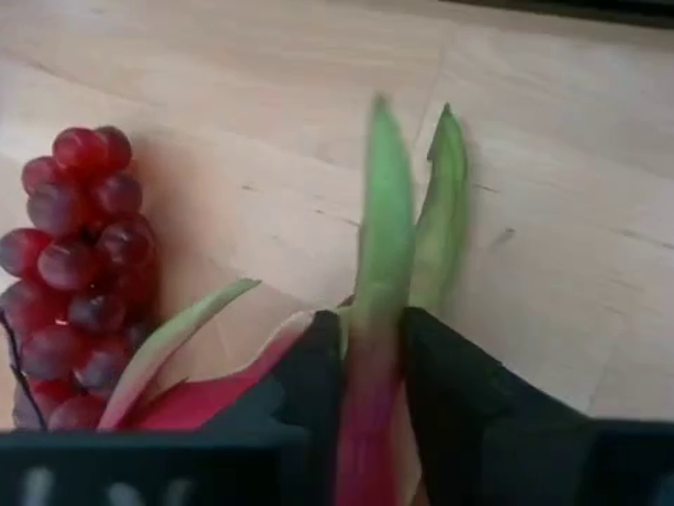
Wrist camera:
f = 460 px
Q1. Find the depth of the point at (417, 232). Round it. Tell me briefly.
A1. From the viewpoint of this photo, the point at (417, 232) is 5 inches away.

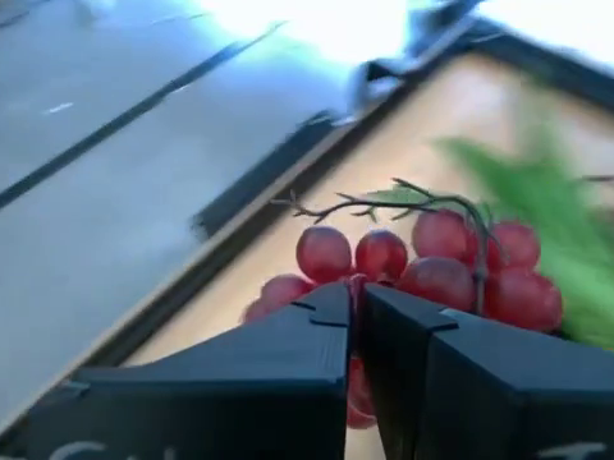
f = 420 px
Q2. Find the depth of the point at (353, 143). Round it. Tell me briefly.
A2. From the viewpoint of this photo, the point at (353, 143) is 21 inches away.

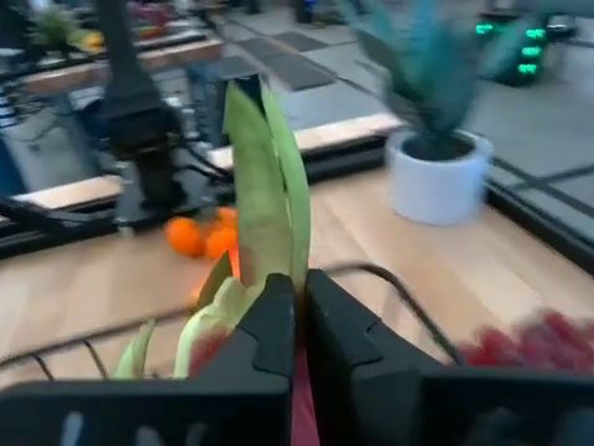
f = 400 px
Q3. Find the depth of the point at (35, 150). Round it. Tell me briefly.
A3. From the viewpoint of this photo, the point at (35, 150) is 95 inches away.

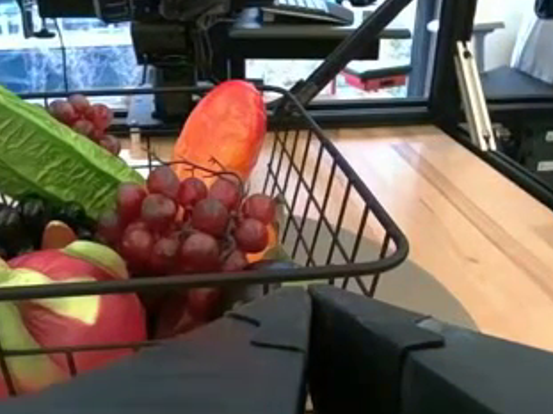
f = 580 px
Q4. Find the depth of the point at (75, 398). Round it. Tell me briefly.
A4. From the viewpoint of this photo, the point at (75, 398) is 2 inches away.

